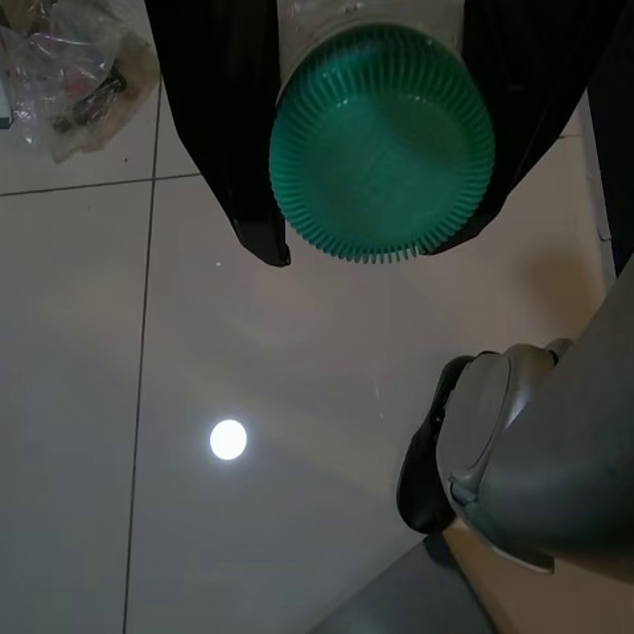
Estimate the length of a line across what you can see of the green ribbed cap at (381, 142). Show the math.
Real size ~ 2.9 cm
Endpoints: (271, 142), (494, 142)
Apparent size = 494 - 271 = 223 px
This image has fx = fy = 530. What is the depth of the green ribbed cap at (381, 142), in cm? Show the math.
Distance = focal length * real size / apparent size = 530 * 2.9 / 223 = 6.9 cm
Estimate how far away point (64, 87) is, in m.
0.619
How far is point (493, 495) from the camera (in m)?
0.237
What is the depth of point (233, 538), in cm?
58.5
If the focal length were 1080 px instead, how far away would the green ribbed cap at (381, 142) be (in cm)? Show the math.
Distance = focal length * real size / apparent size = 1080 * 2.9 / 223 = 14.0 cm
